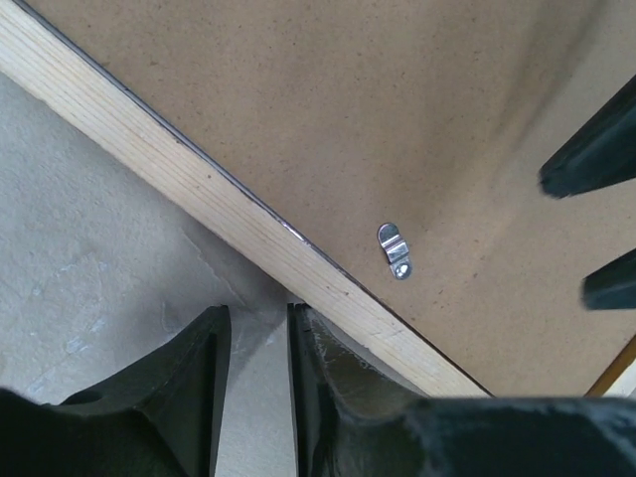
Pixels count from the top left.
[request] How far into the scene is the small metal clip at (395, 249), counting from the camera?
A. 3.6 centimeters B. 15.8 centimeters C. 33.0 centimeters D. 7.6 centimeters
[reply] B. 15.8 centimeters
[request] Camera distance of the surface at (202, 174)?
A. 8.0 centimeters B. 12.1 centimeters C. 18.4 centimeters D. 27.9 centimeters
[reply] B. 12.1 centimeters
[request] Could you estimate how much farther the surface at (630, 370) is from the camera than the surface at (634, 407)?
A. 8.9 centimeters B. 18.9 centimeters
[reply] B. 18.9 centimeters
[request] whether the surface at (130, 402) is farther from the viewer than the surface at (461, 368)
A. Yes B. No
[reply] B. No
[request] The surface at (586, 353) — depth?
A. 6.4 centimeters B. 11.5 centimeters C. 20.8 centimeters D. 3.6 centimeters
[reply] C. 20.8 centimeters
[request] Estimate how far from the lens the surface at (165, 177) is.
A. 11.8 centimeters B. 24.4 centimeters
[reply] A. 11.8 centimeters
